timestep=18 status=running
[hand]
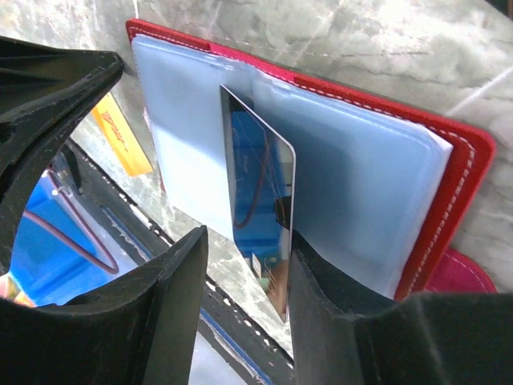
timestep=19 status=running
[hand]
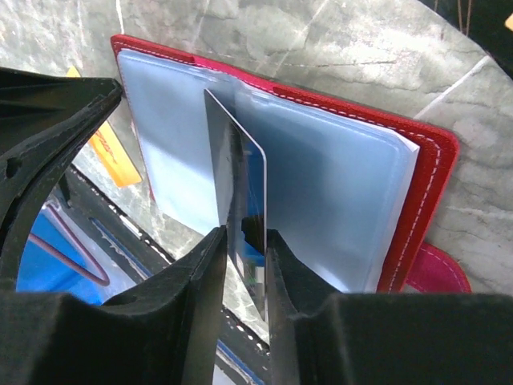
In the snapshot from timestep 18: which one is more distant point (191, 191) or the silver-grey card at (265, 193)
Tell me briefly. Looks like point (191, 191).
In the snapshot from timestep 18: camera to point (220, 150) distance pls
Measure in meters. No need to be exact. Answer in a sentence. I'd say 0.15 m.
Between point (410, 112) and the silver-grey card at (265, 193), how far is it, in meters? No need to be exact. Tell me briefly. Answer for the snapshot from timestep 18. Roughly 0.06 m.
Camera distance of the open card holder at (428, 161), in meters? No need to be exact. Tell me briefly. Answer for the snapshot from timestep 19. Looks like 0.10 m.
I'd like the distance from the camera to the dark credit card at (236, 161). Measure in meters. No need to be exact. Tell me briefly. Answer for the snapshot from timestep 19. Estimated at 0.13 m.
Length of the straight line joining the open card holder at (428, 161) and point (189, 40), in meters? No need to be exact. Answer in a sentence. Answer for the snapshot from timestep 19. My estimate is 0.10 m.
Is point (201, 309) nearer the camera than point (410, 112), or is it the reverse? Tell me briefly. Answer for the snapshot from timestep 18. Point (410, 112), it seems.
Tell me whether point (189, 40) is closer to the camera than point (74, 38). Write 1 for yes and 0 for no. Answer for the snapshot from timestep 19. 1
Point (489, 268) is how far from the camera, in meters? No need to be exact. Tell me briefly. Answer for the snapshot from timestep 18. Estimated at 0.10 m.
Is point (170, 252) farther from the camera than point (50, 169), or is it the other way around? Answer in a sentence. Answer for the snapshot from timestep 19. That would be point (170, 252).
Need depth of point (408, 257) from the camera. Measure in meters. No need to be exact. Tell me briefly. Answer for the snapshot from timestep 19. About 0.12 m from the camera.
